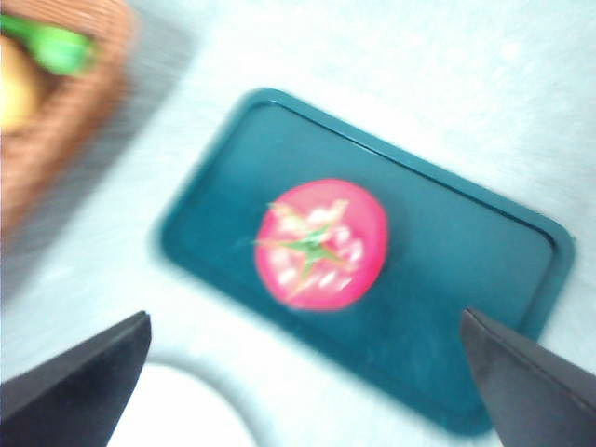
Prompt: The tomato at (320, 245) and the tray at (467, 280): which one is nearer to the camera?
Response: The tomato.

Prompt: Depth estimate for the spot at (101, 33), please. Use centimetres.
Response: 28.5 centimeters.

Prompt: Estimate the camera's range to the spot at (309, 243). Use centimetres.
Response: 23.5 centimeters.

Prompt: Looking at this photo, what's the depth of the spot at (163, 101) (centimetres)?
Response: 34.4 centimeters.

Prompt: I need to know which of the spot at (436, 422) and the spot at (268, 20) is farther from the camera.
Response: The spot at (268, 20).

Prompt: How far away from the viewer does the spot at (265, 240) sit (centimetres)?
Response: 24.6 centimeters.

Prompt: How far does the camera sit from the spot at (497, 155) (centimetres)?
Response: 30.9 centimeters.

